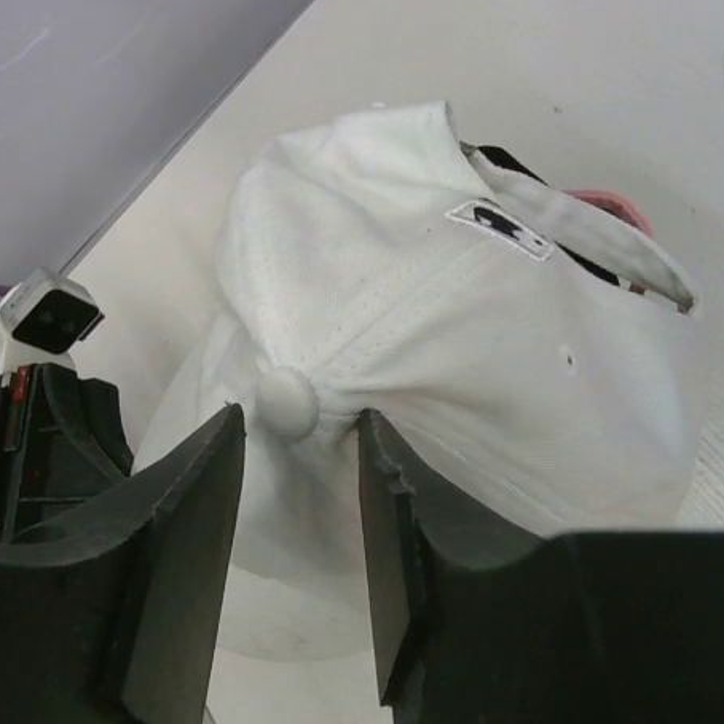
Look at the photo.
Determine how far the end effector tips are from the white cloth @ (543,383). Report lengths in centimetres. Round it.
Around 7 centimetres to the white cloth @ (543,383).
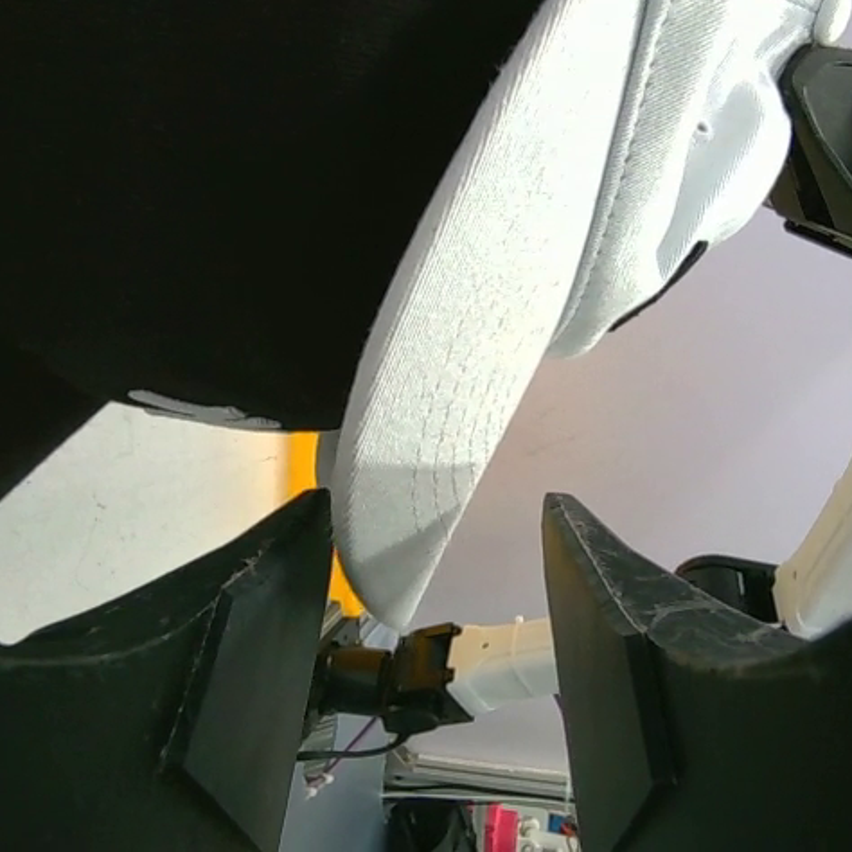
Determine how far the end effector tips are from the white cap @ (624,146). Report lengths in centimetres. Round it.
Around 8 centimetres to the white cap @ (624,146).
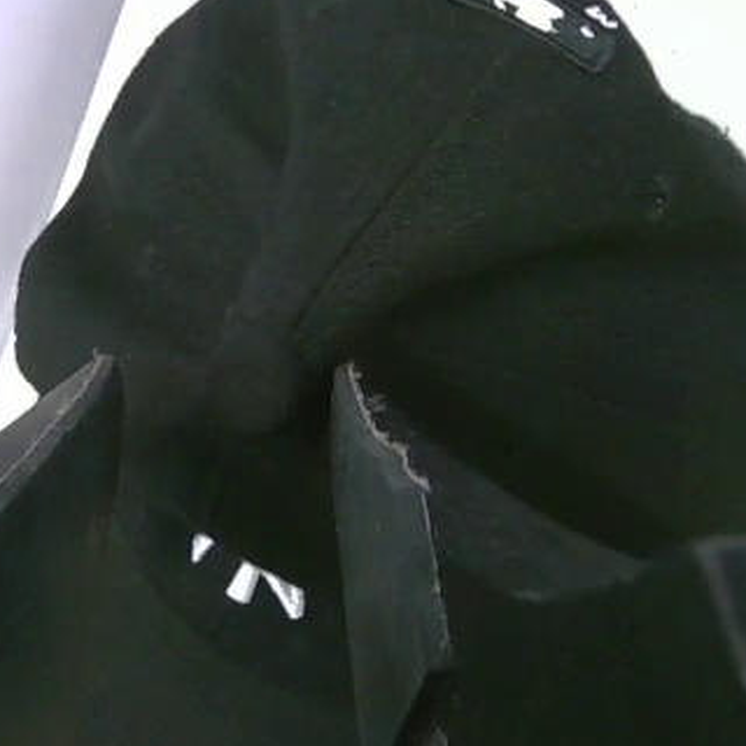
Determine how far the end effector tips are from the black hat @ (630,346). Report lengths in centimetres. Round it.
Around 7 centimetres to the black hat @ (630,346).
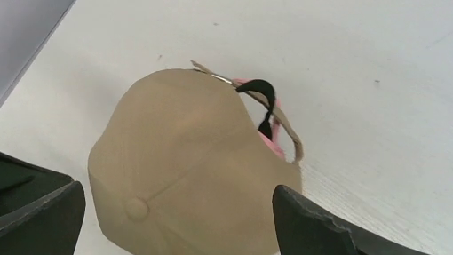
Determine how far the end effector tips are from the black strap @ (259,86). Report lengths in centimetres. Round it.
Around 17 centimetres to the black strap @ (259,86).
